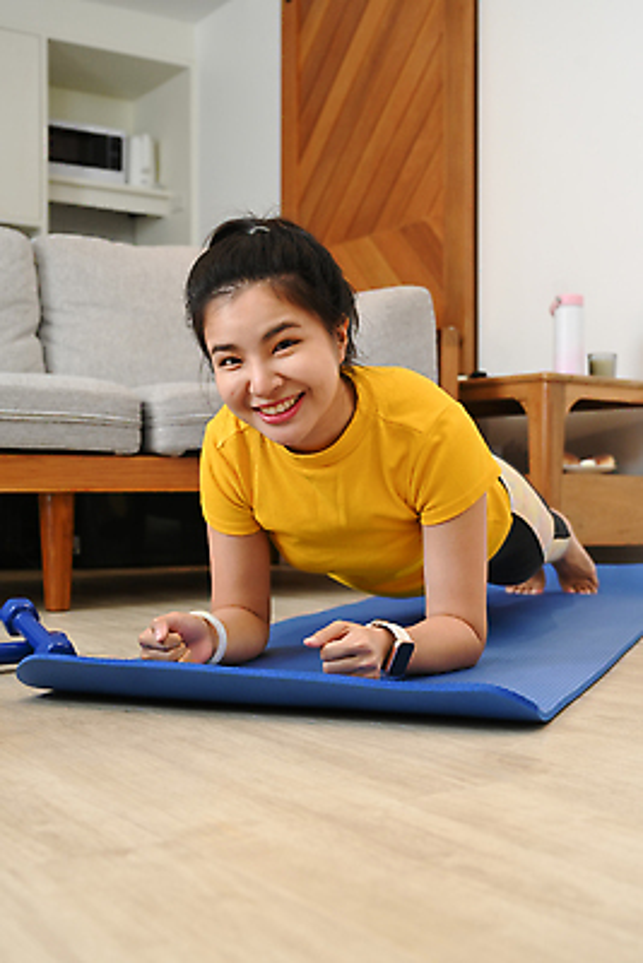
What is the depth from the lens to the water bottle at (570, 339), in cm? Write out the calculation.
Edges: (567, 294), (570, 374)
True size across the view ≈ 20.0 cm
Size in the image = √((570 − 567)² + (374 − 294)²) = 80 px
Focal length ≈ 1150 px
Depth = focal length × true size ÷ size in the image = 1150 × 20.0 ÷ 80 = 287.5 cm
